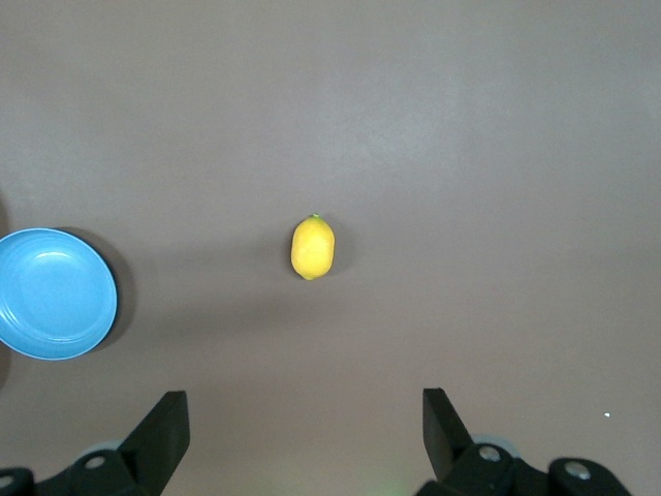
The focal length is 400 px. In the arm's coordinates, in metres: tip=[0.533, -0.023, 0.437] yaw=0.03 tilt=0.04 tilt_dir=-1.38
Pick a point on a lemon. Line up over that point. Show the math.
Lemon: at (313, 243)
Where the gripper would land: (320, 249)
Gap right in the picture: about -0.010 m
Gap up in the picture: about 0.008 m
Picture right, in the arm's axes = (cos(yaw), sin(yaw)) = (cos(0.03), sin(0.03)) = (1.000, 0.030)
Picture up, in the arm's axes = (-sin(yaw), cos(yaw)) = (-0.030, 1.000)
Move = gap right * picture right + gap up * picture up = -0.010 * (1.000, 0.030) + 0.008 * (-0.030, 1.000) = (-0.010, 0.008) m
Target = tip + move = (0.533, -0.023) + (-0.010, 0.008) = (0.523, -0.015) m
Length of the move = sqrt((-0.010)^2 + 0.008^2) = 0.013 m
Already lined up (within 0.02 m)? 0.013 < 0.02, so yes
